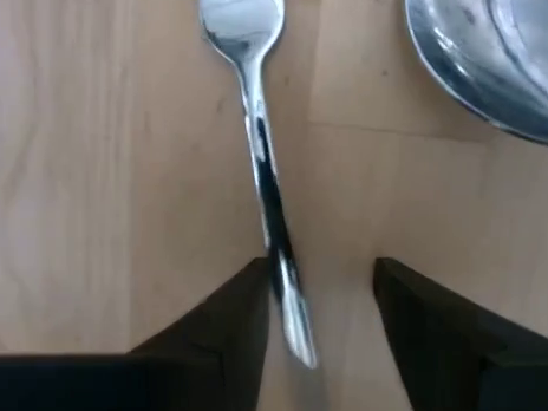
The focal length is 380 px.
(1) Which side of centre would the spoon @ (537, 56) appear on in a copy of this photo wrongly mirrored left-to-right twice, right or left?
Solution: right
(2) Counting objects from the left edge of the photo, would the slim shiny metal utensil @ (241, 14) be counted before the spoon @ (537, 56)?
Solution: yes
